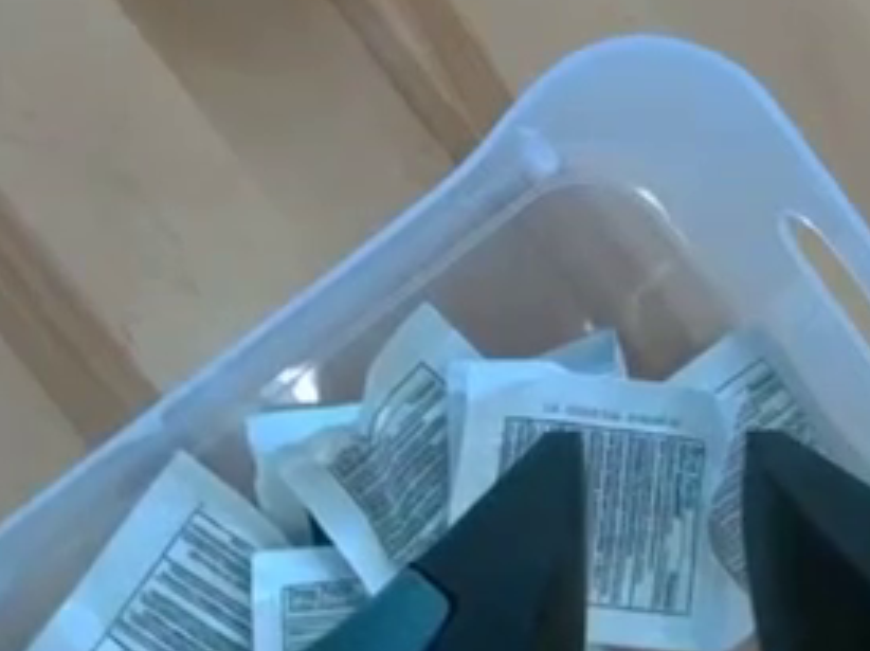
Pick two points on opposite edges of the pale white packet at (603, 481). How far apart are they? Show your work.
Actual size: about 5.1 cm
Opposite edges: (603, 379), (603, 643)
Size in the image = 643 - 379 = 264 px
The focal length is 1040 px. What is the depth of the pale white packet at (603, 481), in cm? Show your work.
Distance from the camera = focal length * actual size / size in the image = 1040 * 5.1 / 264 = 20.1 cm
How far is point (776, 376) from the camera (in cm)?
22.9
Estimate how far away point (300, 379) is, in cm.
22.3
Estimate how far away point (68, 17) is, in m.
0.218
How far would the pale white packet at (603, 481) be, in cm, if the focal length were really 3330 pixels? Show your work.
Distance from the camera = focal length * actual size / size in the image = 3330 * 5.1 / 264 = 64.3 cm
